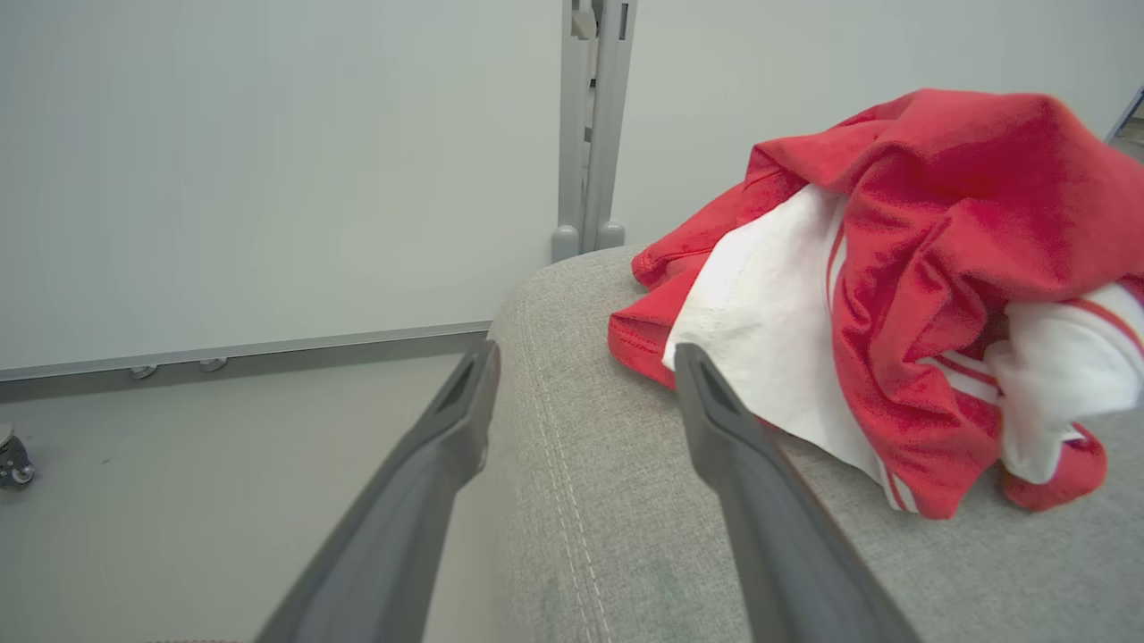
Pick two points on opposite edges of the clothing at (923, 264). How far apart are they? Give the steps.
Actual size ≈ 14.4 cm
Opposite edges: (826, 449), (1013, 95)
Size in pixels = √((1013 - 826)² + (449 - 95)²) = 400 px
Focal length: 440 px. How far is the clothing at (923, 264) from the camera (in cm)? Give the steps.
Distance = focal length · actual size / size in pixels = 440 · 14.4 / 400 = 15.8 cm
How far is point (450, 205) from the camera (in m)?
0.570
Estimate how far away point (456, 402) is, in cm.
8.8
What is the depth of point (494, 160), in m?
0.547
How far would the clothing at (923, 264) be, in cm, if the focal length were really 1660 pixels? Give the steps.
Distance = focal length · actual size / size in pixels = 1660 · 14.4 / 400 = 59.8 cm
